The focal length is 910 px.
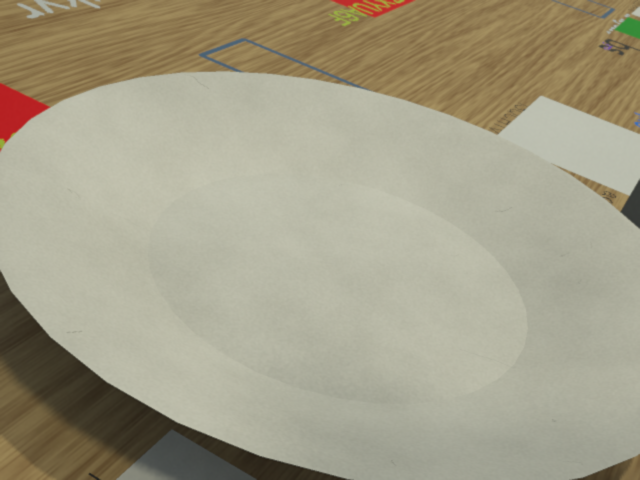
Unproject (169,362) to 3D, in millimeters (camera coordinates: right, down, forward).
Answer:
(-31, 26, 191)

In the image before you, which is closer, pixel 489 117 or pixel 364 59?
pixel 489 117

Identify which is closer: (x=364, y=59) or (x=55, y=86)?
(x=55, y=86)

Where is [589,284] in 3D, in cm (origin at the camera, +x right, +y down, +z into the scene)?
(7.6, 1.3, 25.9)

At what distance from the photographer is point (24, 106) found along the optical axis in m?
0.300

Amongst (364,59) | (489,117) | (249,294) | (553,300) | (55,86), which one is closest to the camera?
(249,294)

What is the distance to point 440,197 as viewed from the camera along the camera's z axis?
29.5 centimetres

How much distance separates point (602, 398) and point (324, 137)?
13.4 centimetres

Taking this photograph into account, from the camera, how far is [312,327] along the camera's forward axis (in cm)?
22.6

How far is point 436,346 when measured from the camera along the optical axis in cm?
23.1

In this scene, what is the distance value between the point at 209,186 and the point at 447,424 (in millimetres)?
112

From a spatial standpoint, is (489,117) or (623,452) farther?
(489,117)

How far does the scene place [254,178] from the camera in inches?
11.19

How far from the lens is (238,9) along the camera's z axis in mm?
429

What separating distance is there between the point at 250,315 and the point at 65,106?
8.7 centimetres

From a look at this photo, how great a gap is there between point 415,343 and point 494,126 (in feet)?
0.557

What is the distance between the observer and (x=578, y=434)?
0.636 feet

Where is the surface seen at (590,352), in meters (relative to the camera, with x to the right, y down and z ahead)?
(0.069, 0.029, 0.232)

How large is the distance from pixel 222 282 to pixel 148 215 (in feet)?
0.109

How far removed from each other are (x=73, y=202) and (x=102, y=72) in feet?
0.380

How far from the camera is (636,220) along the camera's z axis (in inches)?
12.97

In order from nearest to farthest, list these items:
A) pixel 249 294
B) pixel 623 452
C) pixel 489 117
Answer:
pixel 623 452, pixel 249 294, pixel 489 117

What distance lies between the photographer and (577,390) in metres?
0.215
